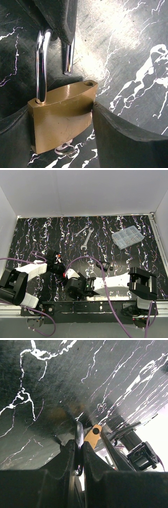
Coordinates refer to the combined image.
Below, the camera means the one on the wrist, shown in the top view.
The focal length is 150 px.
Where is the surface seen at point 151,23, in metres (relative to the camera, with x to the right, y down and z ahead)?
(0.070, -0.064, 0.169)

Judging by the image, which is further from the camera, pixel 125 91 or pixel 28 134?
pixel 125 91

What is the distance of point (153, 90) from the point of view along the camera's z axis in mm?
190

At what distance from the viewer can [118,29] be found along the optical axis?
0.16 m

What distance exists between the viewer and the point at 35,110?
109 millimetres

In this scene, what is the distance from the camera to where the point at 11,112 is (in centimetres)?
14.2

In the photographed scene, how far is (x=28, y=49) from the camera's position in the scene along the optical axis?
0.443ft

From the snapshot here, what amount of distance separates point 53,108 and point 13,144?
4.3 centimetres

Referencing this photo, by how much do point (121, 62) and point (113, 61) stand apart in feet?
0.03

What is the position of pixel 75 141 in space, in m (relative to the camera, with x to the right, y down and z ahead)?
(-0.010, 0.066, 0.173)

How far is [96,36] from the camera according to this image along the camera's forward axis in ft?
0.50

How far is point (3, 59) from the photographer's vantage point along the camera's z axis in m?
0.13

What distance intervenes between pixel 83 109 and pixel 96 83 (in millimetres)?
27

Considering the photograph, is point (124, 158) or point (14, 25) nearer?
point (124, 158)

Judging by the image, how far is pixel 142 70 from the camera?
17.9 centimetres

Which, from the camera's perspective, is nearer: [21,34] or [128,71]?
[21,34]

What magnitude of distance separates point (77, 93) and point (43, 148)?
0.06 m
